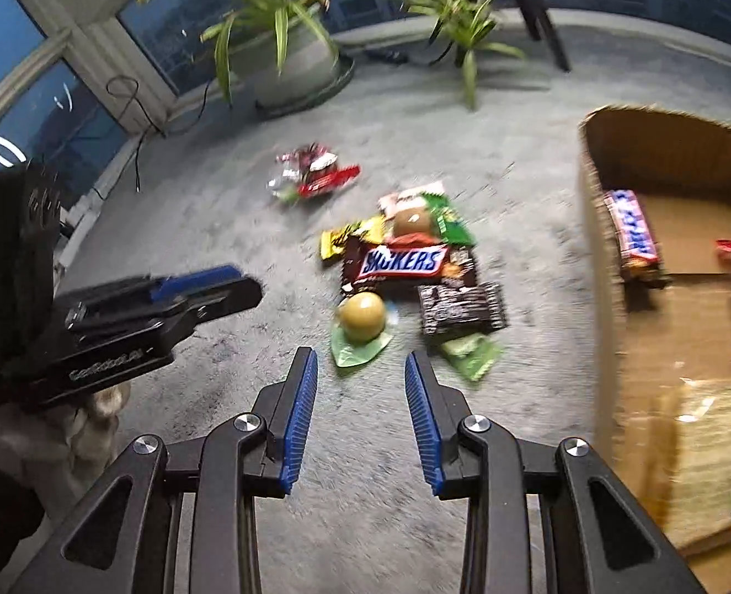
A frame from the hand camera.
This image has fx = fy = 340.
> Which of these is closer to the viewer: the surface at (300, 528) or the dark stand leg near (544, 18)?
The surface at (300, 528).
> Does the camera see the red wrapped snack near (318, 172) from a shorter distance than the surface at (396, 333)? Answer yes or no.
no
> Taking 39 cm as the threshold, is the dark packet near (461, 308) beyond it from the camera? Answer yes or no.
no
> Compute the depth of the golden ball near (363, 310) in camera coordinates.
0.201 m.
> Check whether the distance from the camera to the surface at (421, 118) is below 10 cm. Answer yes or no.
no
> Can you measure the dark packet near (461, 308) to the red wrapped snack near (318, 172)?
It comes to 0.161 m.
